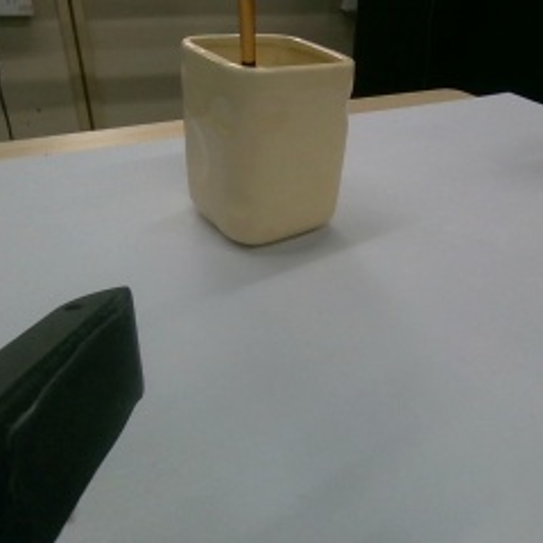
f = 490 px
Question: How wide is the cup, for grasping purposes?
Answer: around 3.8 in

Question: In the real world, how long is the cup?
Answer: around 5.4 in

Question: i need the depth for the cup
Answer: around 10.1 in

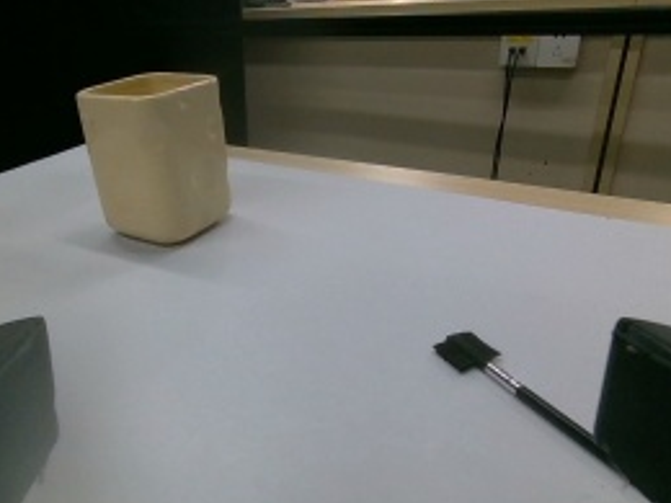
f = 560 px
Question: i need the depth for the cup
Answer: around 14.5 in

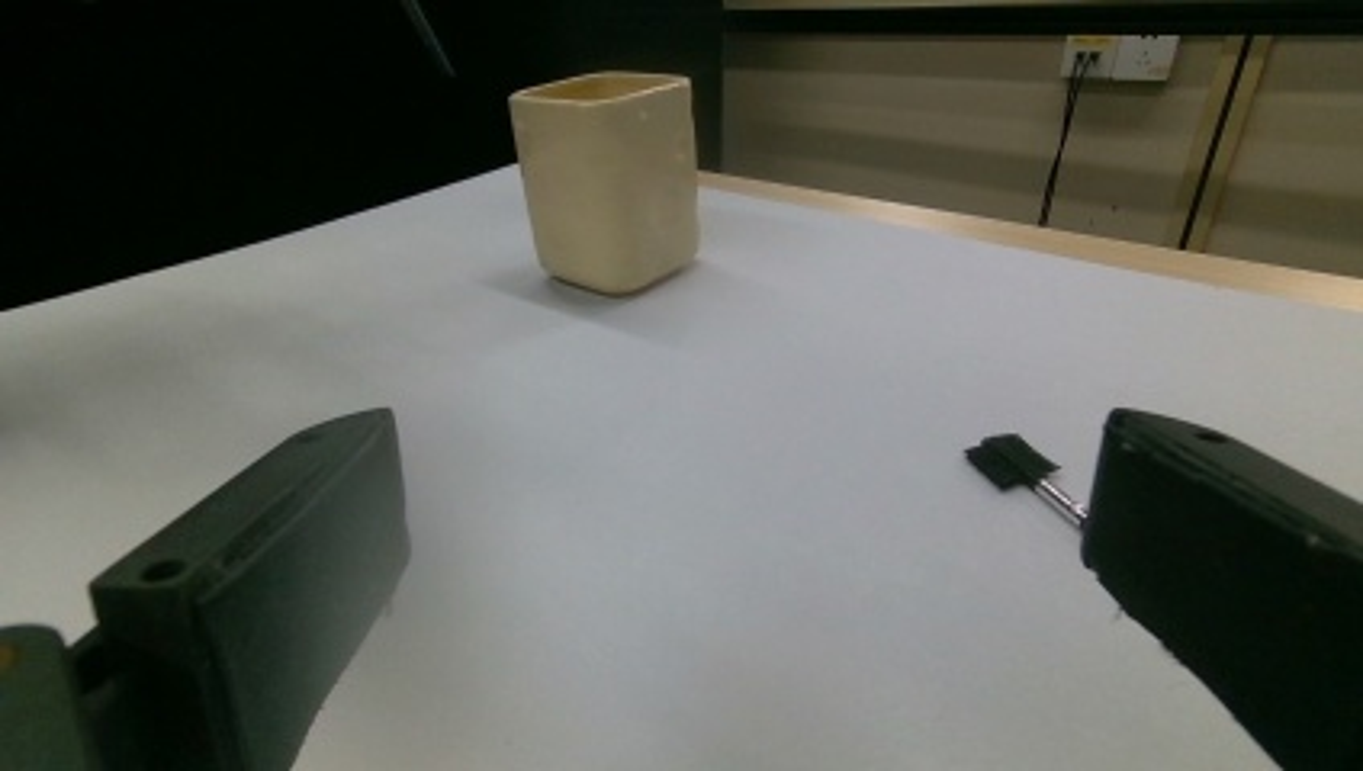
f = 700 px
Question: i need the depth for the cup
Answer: around 13.9 in

